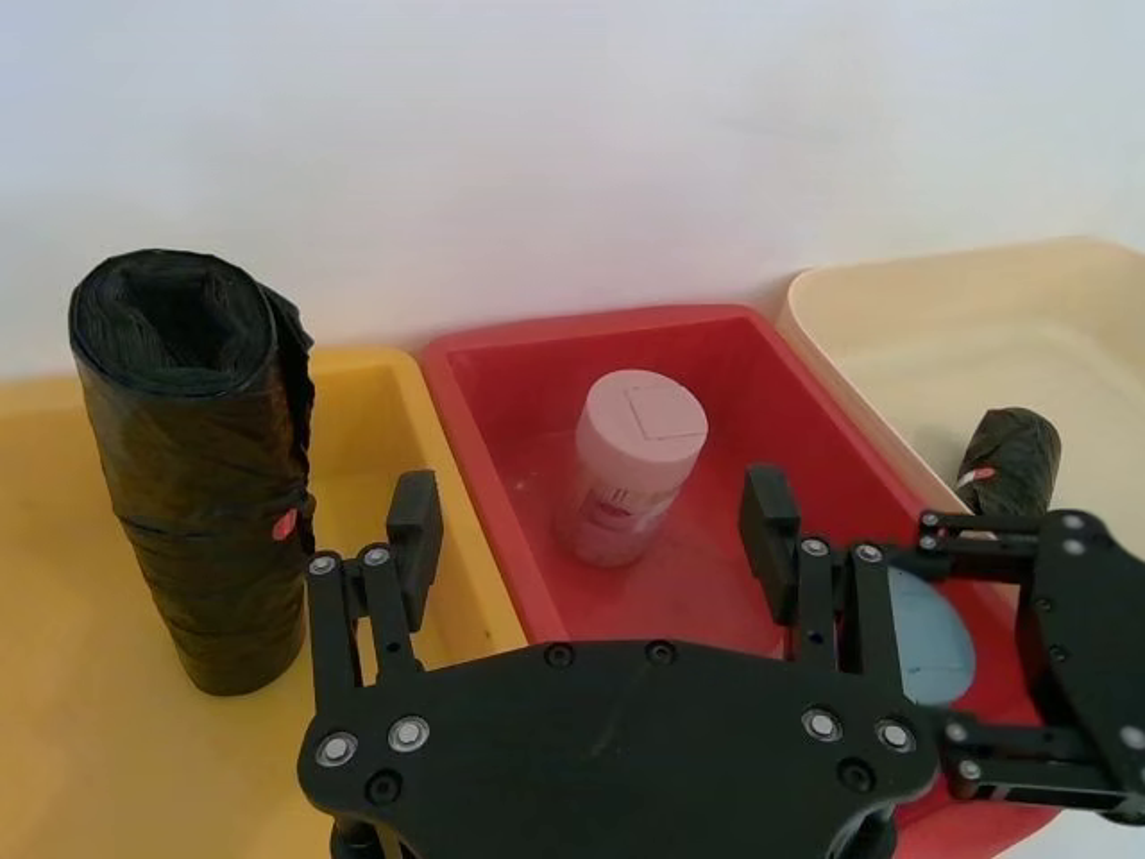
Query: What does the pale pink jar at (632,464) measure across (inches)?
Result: 1.8 in
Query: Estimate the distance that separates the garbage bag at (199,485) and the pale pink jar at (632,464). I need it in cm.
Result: 15.7 cm
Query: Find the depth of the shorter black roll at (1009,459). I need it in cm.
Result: 40.1 cm
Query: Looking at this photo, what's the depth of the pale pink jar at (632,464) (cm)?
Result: 27.4 cm
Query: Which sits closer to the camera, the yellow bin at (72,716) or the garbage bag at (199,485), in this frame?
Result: the garbage bag
